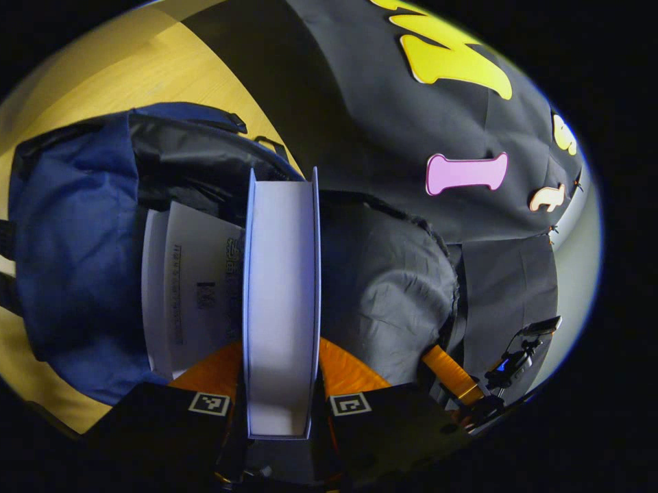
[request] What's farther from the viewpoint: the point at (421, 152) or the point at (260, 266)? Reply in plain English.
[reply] That's the point at (421, 152).
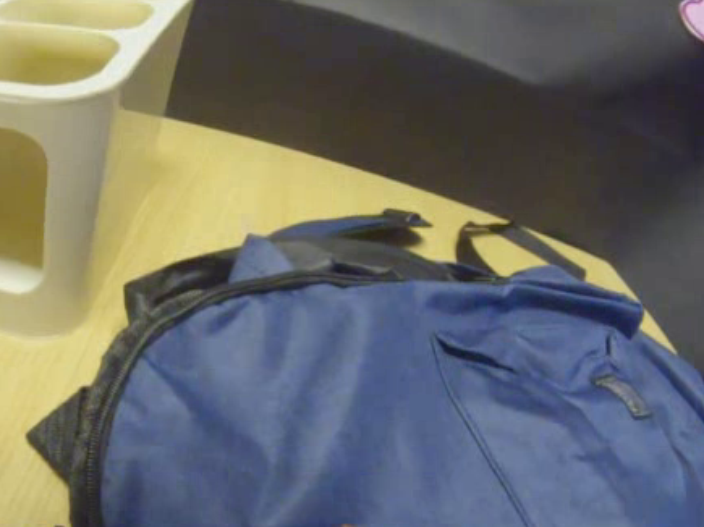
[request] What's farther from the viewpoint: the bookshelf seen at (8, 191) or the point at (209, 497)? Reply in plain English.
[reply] That's the bookshelf seen at (8, 191).
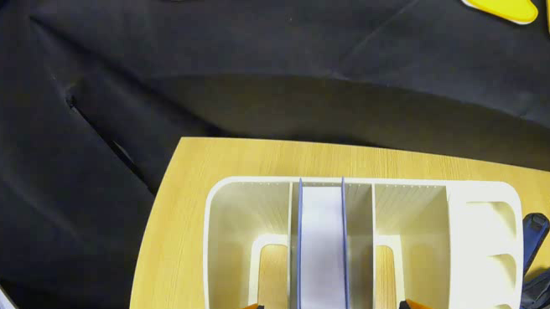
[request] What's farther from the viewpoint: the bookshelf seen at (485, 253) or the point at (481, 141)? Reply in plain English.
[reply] That's the point at (481, 141).
